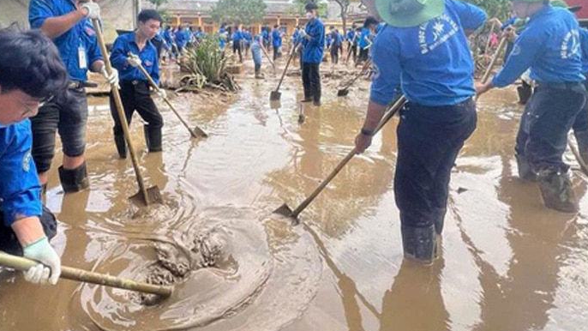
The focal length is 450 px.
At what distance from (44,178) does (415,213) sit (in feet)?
8.94

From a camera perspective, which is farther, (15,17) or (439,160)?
(15,17)

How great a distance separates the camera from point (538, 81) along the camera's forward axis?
3930 millimetres

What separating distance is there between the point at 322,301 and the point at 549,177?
8.04 feet

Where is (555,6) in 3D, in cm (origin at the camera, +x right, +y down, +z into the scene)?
(228, -141, 417)

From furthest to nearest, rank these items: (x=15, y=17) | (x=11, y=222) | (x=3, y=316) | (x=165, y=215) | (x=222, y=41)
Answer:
(x=222, y=41), (x=15, y=17), (x=165, y=215), (x=3, y=316), (x=11, y=222)

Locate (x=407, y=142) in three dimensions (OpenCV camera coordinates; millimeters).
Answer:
(672, -141, 2788)

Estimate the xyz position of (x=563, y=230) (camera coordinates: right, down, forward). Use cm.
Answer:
(193, 46, 351)

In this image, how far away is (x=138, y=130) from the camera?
6.37 meters

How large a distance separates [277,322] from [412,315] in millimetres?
699

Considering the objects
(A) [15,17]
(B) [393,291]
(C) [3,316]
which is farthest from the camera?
(A) [15,17]

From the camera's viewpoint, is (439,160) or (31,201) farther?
(439,160)

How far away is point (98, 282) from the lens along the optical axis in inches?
72.2

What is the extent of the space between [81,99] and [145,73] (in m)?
1.26

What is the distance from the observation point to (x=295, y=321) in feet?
7.54

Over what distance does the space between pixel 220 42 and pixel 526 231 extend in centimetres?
1097

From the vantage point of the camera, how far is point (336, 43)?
19018 millimetres

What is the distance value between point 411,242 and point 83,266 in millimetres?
2031

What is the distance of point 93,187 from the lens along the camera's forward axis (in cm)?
401

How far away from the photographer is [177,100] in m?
9.04

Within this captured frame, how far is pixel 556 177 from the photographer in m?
3.86

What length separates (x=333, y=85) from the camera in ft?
41.1

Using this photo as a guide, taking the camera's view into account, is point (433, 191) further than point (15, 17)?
No
